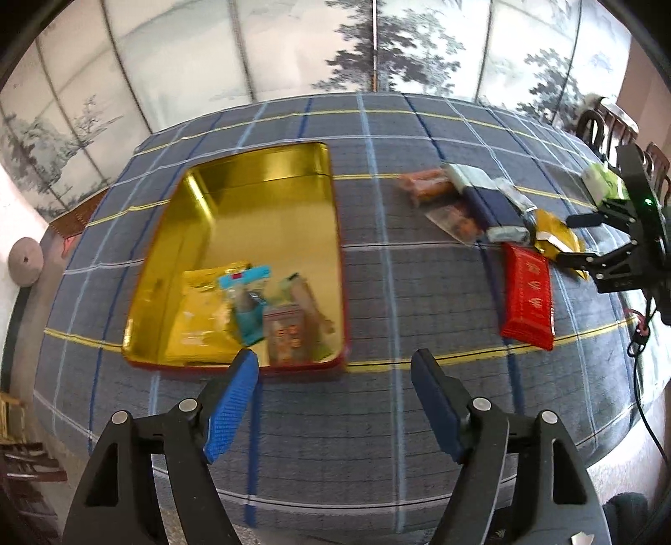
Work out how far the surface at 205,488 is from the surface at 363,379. roughly 148 mm
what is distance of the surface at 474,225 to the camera roughly 215 mm
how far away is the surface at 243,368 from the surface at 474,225 roughly 226 mm
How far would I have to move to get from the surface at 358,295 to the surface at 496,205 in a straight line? roughly 161 mm
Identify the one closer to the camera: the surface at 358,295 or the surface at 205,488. the surface at 205,488
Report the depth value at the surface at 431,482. roughly 132 mm
